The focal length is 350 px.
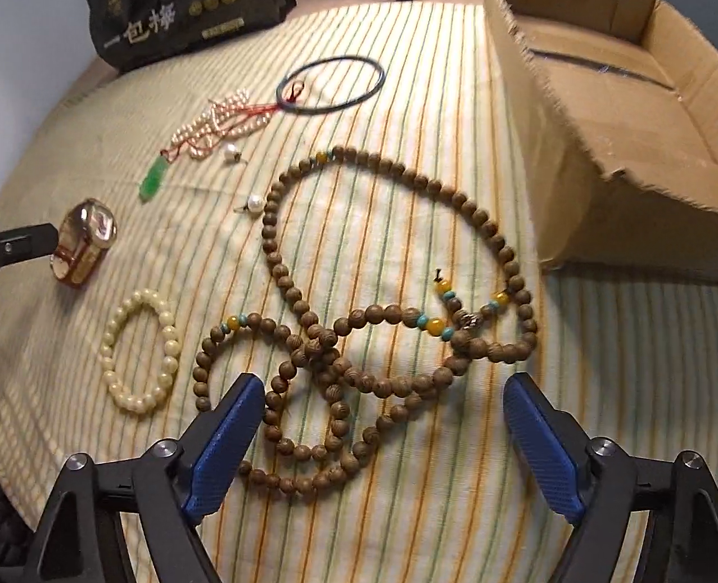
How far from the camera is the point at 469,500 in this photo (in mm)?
101

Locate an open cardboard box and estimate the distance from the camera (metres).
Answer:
(645, 134), 0.135 metres

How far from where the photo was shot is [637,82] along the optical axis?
0.500ft

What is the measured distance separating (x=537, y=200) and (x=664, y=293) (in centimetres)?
7.6

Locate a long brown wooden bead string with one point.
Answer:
(392, 303)

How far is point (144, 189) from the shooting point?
0.187 meters

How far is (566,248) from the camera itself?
10.1 cm

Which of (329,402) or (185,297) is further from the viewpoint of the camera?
(185,297)

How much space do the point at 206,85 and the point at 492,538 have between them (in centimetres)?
33.0

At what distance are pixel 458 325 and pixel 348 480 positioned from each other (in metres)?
0.070

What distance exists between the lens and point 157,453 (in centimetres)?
6.8

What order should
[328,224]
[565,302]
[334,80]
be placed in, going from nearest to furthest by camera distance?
[565,302] → [328,224] → [334,80]

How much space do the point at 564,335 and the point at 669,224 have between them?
6.0cm

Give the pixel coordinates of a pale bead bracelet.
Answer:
(139, 353)

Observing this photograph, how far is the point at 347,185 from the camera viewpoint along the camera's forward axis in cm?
15.6

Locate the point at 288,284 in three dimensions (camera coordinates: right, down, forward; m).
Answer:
(-0.029, -0.003, 0.140)

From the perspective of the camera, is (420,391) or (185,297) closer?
(420,391)

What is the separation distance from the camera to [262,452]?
0.392 ft

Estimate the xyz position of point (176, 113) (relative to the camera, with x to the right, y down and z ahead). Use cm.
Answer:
(-14.4, -13.5, 21.5)

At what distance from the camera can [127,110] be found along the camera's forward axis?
0.241 metres
